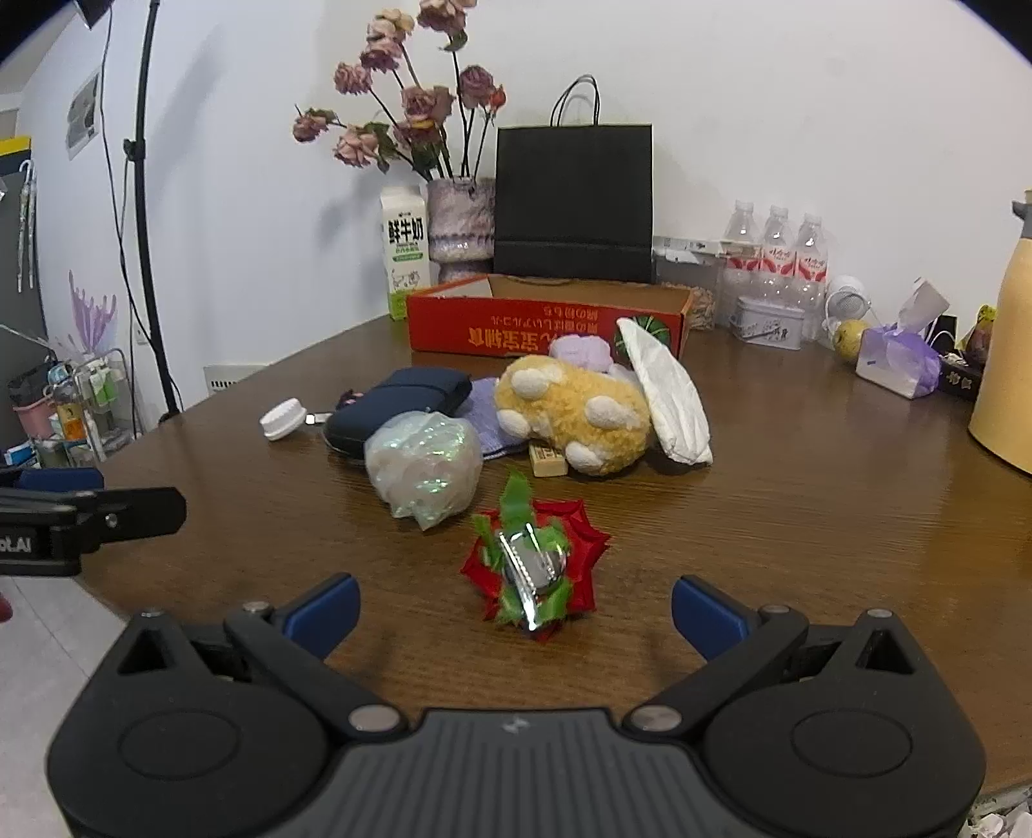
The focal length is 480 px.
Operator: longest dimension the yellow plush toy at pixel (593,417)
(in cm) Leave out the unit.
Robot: 10.1
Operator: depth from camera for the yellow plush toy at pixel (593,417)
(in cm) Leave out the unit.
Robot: 27.6
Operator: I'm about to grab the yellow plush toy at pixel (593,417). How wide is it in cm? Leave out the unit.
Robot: 5.4
